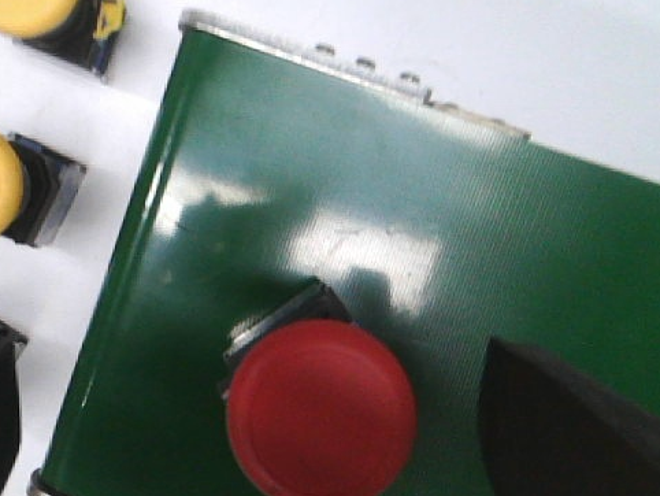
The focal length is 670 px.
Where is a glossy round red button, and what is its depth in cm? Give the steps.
Location: (322, 415)
Opposite edges: (253, 348), (389, 485)
Span in pixels = √((389 − 253)² + (485 − 348)²) = 193 px
True span ≈ 4.0 cm
Depth = focal length × true span ÷ span in pixels = 670 × 4.0 ÷ 193 = 13.9 cm
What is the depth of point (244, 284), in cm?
20.9
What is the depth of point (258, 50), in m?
0.207
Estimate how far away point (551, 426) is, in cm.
8.6
